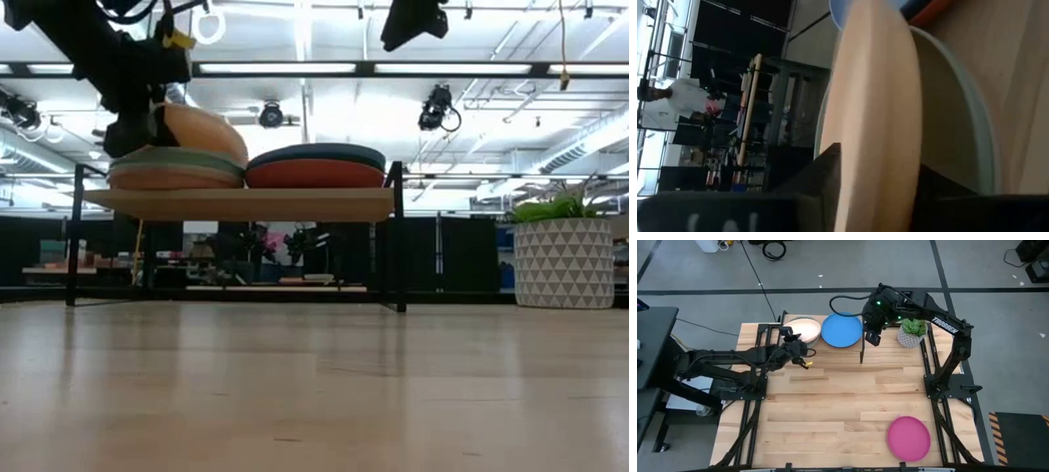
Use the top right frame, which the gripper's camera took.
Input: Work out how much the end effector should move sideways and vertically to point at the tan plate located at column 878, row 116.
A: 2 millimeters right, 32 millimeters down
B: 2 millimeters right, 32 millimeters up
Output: B: 2 millimeters right, 32 millimeters up
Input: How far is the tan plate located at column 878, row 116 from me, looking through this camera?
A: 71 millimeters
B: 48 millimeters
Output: A: 71 millimeters
